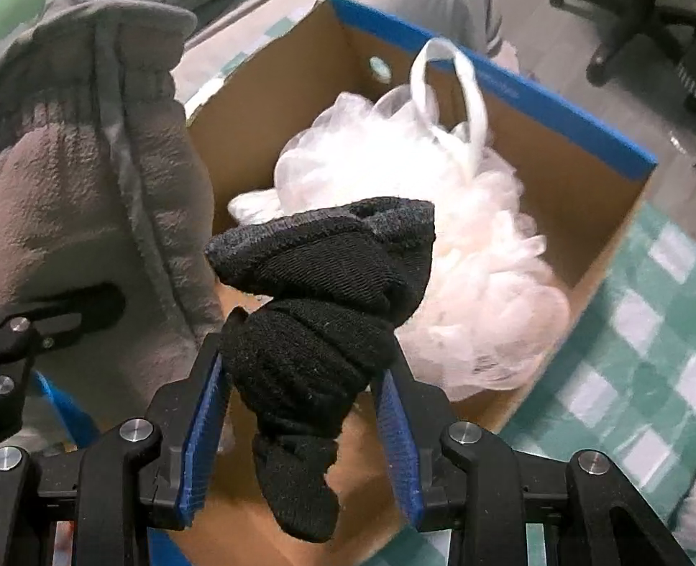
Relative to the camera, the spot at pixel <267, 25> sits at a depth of 733 millimeters.
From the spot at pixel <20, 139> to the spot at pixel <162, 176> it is 52 millimeters.
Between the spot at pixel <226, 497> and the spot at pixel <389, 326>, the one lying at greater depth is the spot at pixel <226, 497>.
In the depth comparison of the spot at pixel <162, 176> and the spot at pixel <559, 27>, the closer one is the spot at pixel <162, 176>.
